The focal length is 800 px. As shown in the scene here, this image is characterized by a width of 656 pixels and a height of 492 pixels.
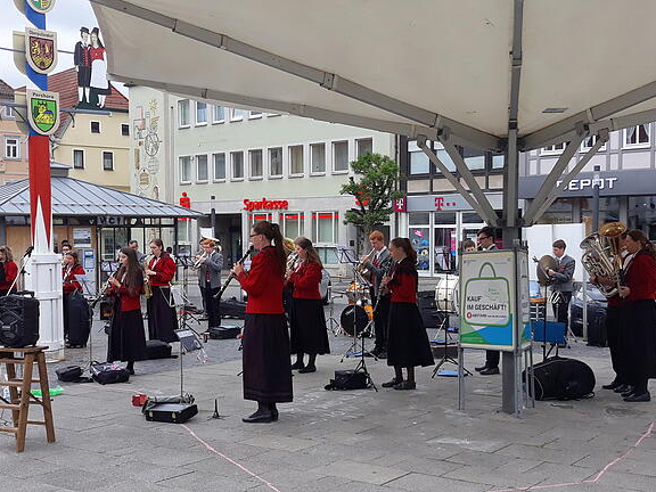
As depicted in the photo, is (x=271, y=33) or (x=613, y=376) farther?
(x=613, y=376)

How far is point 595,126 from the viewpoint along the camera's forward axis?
28.2ft

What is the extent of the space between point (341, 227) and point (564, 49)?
32.3m

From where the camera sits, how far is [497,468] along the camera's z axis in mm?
6015

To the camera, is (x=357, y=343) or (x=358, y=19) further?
(x=357, y=343)

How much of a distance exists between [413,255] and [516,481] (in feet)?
13.6

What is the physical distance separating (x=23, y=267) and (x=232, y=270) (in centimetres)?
501

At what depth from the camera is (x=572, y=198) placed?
3002cm

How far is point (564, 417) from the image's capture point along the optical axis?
307 inches

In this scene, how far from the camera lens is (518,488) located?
553cm

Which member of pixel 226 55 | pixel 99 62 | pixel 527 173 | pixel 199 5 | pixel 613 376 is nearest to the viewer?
pixel 199 5

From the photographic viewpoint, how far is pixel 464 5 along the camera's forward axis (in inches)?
221

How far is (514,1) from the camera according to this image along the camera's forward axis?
5534 millimetres

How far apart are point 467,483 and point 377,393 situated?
11.8 ft

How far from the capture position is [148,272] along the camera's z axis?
12409mm

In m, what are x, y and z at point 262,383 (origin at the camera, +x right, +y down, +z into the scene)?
(-0.62, 1.31, 7.63)

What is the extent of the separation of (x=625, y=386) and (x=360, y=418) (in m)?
3.22

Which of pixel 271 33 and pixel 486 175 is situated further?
pixel 486 175

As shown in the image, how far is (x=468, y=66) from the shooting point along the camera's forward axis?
6.98 meters

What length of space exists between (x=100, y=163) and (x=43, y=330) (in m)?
49.5

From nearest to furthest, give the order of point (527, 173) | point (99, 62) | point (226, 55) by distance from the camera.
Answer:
point (226, 55) < point (99, 62) < point (527, 173)

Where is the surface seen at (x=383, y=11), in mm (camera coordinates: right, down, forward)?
(403, -1705, 5817)

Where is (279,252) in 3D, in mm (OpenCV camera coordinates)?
(-471, 61, 7800)
